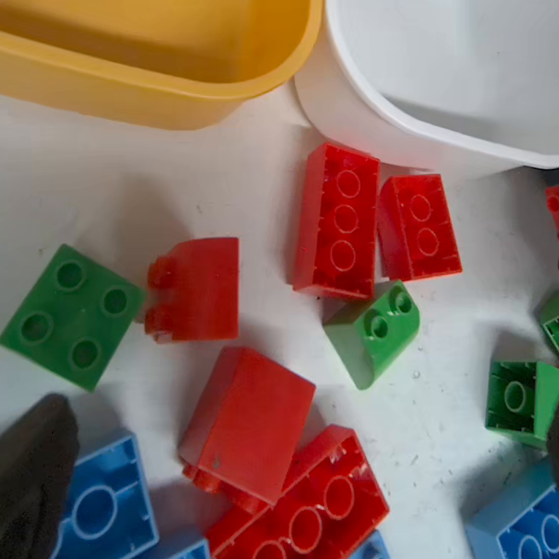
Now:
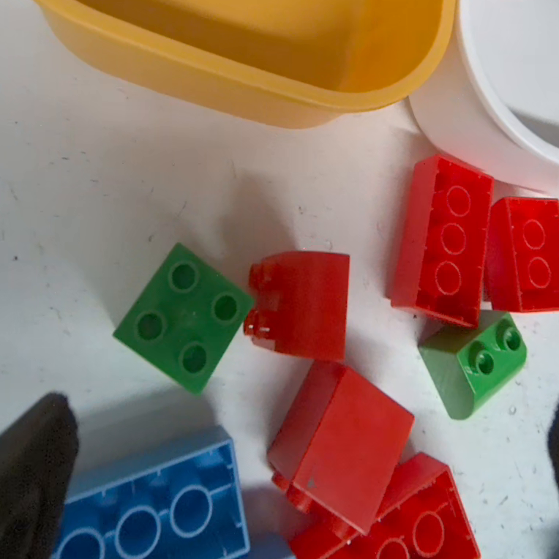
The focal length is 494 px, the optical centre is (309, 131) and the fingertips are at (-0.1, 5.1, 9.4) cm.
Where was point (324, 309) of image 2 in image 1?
[215, 291]
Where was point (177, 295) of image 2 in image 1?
[63, 294]
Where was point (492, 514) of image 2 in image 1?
[404, 474]
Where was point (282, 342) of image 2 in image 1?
[179, 331]
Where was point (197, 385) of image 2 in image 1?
[90, 380]
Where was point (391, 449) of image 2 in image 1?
[295, 422]
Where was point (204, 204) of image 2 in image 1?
[96, 211]
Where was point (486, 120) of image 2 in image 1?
[363, 106]
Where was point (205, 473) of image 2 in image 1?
[111, 476]
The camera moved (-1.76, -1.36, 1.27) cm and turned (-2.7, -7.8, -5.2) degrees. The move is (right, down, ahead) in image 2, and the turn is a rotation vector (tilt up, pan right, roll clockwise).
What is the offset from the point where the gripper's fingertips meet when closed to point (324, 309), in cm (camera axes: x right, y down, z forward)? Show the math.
In image 1: (215, 291)
Lens distortion: small
With the camera's turn undone = (215, 291) rotated by (2.7, 7.8, 5.2) degrees = (272, 257)
Shift in x = 272 − 324 = -52 px
Pixels from centre = 272 − 309 = -37 px
Depth = (focal length × move right − pixels from centre × move ahead) / shift = (494 × (-1.76) − (-37) × 1.27) / (-52) = (-869.44 − (-46.99)) / (-52) = -822.45 / (-52) = 15.8 cm
Right of the camera ≈ 0.5 cm
Down from the camera ≈ 5.3 cm
Offset = (right, down, depth) − fingertips = (0.5, 5.3, 15.8) − (-0.1, 5.1, 9.4) = (0.6, 0.2, 6.4) cm
Between the fingers? no
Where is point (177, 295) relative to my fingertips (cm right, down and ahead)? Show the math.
In image 1: (63, 294)
Lens distortion: small
With the camera's turn undone = (63, 294) rotated by (2.7, 7.8, 5.2) degrees = (133, 242)
Shift in y = 242 − 295 = -53 px
Pixels from centre = 242 − 131 = 111 px
Depth = (focal length × move down − pixels from centre × move ahead) / shift = (494 × (-1.36) − 111 × 1.27) / (-53) = (-671.84 − 140.97) / (-53) = -812.81 / (-53) = 15.3 cm
Right of the camera ≈ -4.1 cm
Down from the camera ≈ 4.7 cm
Offset = (right, down, depth) − fingertips = (-4.1, 4.7, 15.3) − (-0.1, 5.1, 9.4) = (-4.0, -0.4, 5.9) cm
Between the fingers? no
